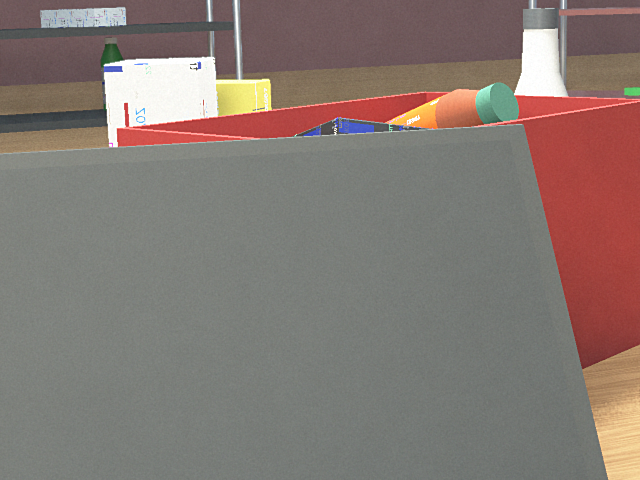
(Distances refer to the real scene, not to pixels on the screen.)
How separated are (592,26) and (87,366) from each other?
4534 mm

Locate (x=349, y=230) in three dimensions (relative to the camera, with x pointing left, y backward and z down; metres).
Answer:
(-0.013, -0.543, -0.004)

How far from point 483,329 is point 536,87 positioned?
1.704 feet

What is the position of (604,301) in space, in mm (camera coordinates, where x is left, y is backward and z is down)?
(-190, -798, 41)

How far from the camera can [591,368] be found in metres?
0.789

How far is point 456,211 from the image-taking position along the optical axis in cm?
55.5

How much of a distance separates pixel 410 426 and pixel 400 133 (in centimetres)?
14.2

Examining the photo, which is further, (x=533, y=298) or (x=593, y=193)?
(x=593, y=193)

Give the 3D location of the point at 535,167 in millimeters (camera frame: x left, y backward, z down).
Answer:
(-130, -723, -44)

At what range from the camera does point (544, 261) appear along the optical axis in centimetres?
55.2

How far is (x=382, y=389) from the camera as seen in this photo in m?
0.515

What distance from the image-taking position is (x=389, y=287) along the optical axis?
0.534 m

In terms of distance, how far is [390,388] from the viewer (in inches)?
20.29

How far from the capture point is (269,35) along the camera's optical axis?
4356 mm

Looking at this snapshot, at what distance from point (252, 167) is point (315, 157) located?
3.0 cm

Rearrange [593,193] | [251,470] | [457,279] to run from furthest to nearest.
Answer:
1. [593,193]
2. [457,279]
3. [251,470]

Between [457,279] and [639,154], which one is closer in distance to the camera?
[457,279]

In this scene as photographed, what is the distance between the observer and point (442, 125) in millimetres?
831

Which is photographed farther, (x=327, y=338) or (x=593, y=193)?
(x=593, y=193)

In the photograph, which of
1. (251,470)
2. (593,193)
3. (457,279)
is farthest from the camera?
(593,193)

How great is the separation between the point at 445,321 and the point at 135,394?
0.140 m

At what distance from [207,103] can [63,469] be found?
492 millimetres

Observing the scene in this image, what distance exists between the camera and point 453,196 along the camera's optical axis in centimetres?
55.8
